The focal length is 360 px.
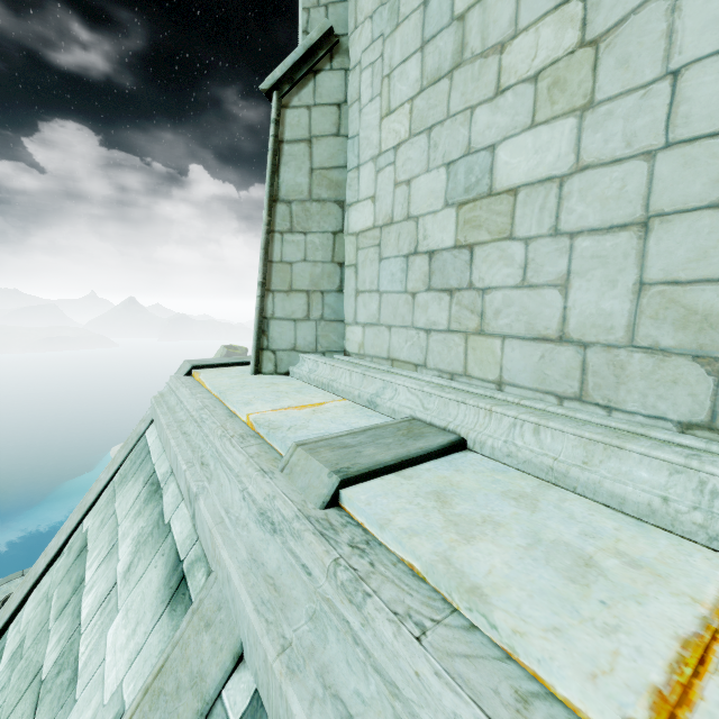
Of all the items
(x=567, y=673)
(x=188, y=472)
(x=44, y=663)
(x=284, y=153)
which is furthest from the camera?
(x=284, y=153)

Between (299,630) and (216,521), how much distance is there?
3.27ft

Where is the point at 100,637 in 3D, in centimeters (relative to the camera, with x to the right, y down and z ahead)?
(-190, 204, 264)

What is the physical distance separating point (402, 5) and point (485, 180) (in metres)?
2.10

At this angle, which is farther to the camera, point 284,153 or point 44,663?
point 284,153

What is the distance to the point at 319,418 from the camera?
299 centimetres

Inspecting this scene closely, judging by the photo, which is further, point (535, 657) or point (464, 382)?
point (464, 382)

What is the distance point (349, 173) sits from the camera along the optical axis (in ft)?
13.8

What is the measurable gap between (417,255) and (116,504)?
4224mm

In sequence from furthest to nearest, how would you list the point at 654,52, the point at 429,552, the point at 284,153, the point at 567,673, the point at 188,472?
the point at 284,153
the point at 188,472
the point at 654,52
the point at 429,552
the point at 567,673

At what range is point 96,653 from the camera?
101 inches

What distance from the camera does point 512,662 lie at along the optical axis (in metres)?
1.05

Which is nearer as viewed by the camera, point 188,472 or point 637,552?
point 637,552

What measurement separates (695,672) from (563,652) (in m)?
0.32

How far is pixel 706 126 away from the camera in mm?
1731

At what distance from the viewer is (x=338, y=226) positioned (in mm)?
4355

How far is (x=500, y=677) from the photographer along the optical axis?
100 centimetres

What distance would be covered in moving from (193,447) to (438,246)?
108 inches

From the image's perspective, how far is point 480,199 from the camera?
2781 mm

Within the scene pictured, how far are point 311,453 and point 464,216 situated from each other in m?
2.21

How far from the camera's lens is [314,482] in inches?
76.5

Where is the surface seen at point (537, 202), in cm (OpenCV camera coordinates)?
(120, -105, 242)

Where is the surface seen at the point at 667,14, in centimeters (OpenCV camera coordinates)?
(157, -175, 183)
